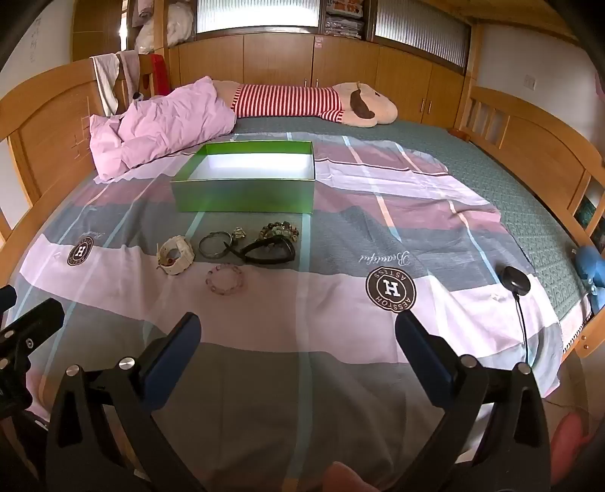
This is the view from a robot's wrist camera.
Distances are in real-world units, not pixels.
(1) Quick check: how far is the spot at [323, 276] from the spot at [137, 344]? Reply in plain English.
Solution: The distance from the spot at [323, 276] to the spot at [137, 344] is 0.279m.
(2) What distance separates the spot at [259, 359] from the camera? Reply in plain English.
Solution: The camera sees the spot at [259, 359] at a depth of 0.239m.
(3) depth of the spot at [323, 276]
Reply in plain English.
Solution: The z-distance from the camera to the spot at [323, 276] is 0.332m.
